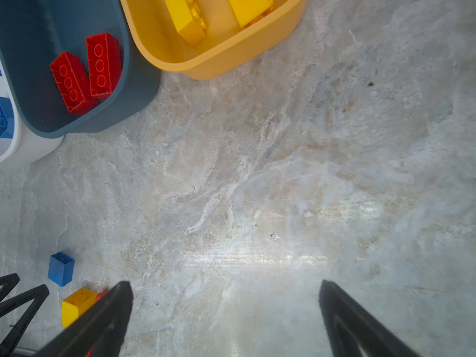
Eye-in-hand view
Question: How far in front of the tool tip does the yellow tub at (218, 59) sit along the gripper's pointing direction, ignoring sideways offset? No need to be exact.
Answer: About 5 inches.

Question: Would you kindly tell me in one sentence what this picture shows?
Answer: A mottled grey surface is seen from above, with a yellow bin holding yellow bricks, a dark teal bin holding red bricks, part of a white bin with something blue in it, and a few small coloured blocks at the lower left.

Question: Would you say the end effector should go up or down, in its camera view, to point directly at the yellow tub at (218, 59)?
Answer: Camera frame says up.

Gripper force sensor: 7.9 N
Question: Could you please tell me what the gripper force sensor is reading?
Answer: 7.9 N

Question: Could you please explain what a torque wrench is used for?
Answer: A torque wrench is used to tighten a nut or bolt to a specific torque.

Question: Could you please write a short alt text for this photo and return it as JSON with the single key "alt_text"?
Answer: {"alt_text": "Coloured bins holding toy bricks on a mottled grey surface, with a few small blocks at the lower left"}

